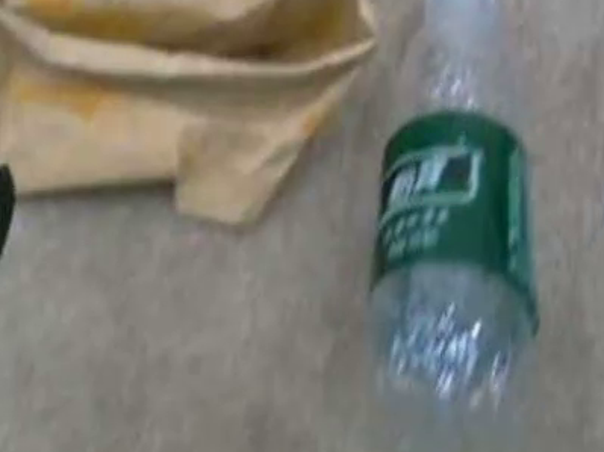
**How much distance separates the camera from the spot at (255, 411), in centimeters? Number only.**
28.9

**What depth does the camera see the tan crumpled paper bag at (141, 82) at, in centimeters? Number only.**
30.6

**How far is the tan crumpled paper bag at (141, 82) away from the spot at (282, 85), in centimeters? Number only.**
5.9

**What's the length of the vector from the spot at (280, 381) to the spot at (247, 411), in centimeters? Number only.**
1.6

**Can you tell how far the spot at (239, 352) is from the camera, in centimeters? Number only.**
29.9

**Say the depth of the spot at (280, 381). Give it in centimeters. Number only.**
29.5

